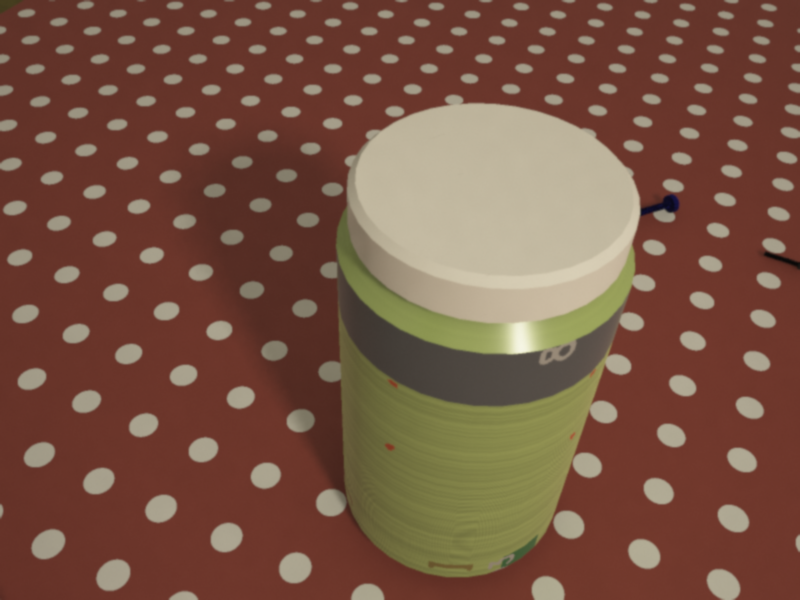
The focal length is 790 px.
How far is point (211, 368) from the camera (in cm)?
33.2
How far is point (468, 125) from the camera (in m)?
0.211
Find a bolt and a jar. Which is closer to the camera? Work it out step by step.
Bolt: pixel (665, 204), depth: about 40.7 cm
Jar: pixel (475, 326), depth: about 18.2 cm
Compare the depths: 18.2 < 40.7
Answer: jar
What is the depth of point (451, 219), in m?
0.184
